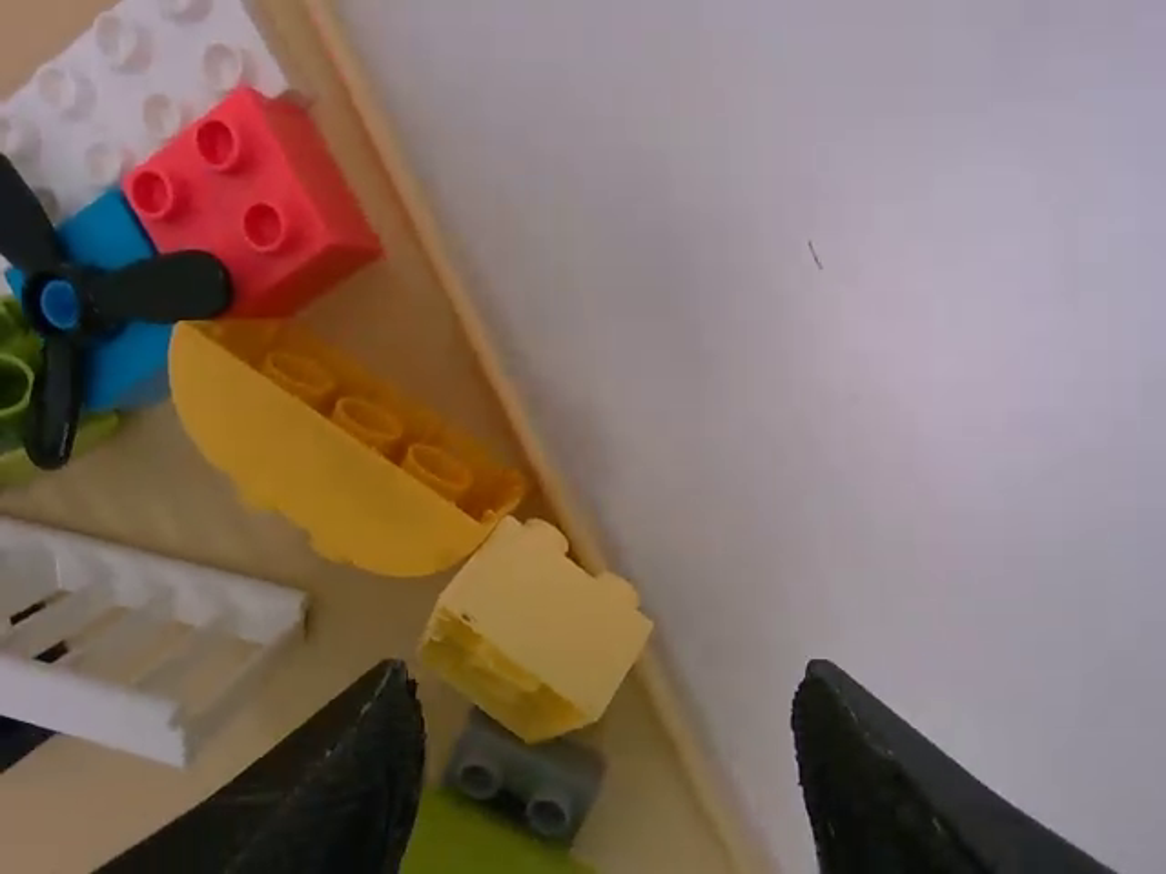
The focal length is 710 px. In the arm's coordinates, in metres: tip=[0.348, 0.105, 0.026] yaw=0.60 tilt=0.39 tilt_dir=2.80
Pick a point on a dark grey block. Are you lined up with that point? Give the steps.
Dark grey block: at (523, 774)
Spot straight below the gripper: (641, 621)
Error right in the image ≈ -0.025 m
Error up in the image ≈ -0.039 m
Image right, in the arm's axes = (cos(yaw), sin(yaw)) = (cos(0.60), sin(0.60)) = (0.825, 0.565)
Image up, in the arm's axes = (-sin(yaw), cos(yaw)) = (-0.565, 0.825)
Move = error right * image right + error up * image up = -0.025 * (0.825, 0.565) + (-0.039) * (-0.565, 0.825) = (0.001, -0.046) m
Goal = tip + move = (0.348, 0.105) + (0.001, -0.046) = (0.349, 0.059) m
Distance to move = sqrt(0.001^2 + (-0.046)^2) = 0.046 m
Lined up (within 0.02 m)? 0.046 >= 0.02, so no
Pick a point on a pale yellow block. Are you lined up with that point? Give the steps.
Pale yellow block: at (543, 629)
Spot straight below the gripper: (641, 621)
Error right in the image ≈ -0.014 m
Error up in the image ≈ 0.000 m
Image right, in the arm's axes = (cos(yaw), sin(yaw)) = (cos(0.60), sin(0.60)) = (0.825, 0.565)
Image up, in the arm's axes = (-sin(yaw), cos(yaw)) = (-0.565, 0.825)
Move = error right * image right + error up * image up = -0.014 * (0.825, 0.565) + 0.000 * (-0.565, 0.825) = (-0.012, -0.008) m
Goal = tip + move = (0.348, 0.105) + (-0.012, -0.008) = (0.336, 0.097) m
Distance to move = sqrt((-0.012)^2 + (-0.008)^2) = 0.014 m
Lined up (within 0.02 m)? 0.014 < 0.02, so yes
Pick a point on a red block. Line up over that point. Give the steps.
Red block: at (257, 203)
Spot straight below the gripper: (641, 621)
Error right in the image ≈ -0.067 m
Error up in the image ≈ 0.072 m
Image right, in the arm's axes = (cos(yaw), sin(yaw)) = (cos(0.60), sin(0.60)) = (0.825, 0.565)
Image up, in the arm's axes = (-sin(yaw), cos(yaw)) = (-0.565, 0.825)
Move = error right * image right + error up * image up = -0.067 * (0.825, 0.565) + 0.072 * (-0.565, 0.825) = (-0.096, 0.022) m
Goal = tip + move = (0.348, 0.105) + (-0.096, 0.022) = (0.252, 0.127) m
Distance to move = sqrt((-0.096)^2 + 0.022^2) = 0.098 m
Lined up to begin with (within 0.02 m)? 0.098 >= 0.02, so no
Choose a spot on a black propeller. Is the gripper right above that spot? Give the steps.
Black propeller: at (137, 294)
Spot straight below the gripper: (641, 621)
Error right in the image ≈ -0.090 m
Error up in the image ≈ 0.057 m
Image right, in the arm's axes = (cos(yaw), sin(yaw)) = (cos(0.60), sin(0.60)) = (0.825, 0.565)
Image up, in the arm's axes = (-sin(yaw), cos(yaw)) = (-0.565, 0.825)
Move = error right * image right + error up * image up = -0.090 * (0.825, 0.565) + 0.057 * (-0.565, 0.825) = (-0.106, -0.004) m
Goal = tip + move = (0.348, 0.105) + (-0.106, -0.004) = (0.242, 0.101) m
Distance to move = sqrt((-0.106)^2 + (-0.004)^2) = 0.106 m
Lined up (within 0.02 m)? 0.106 >= 0.02, so no
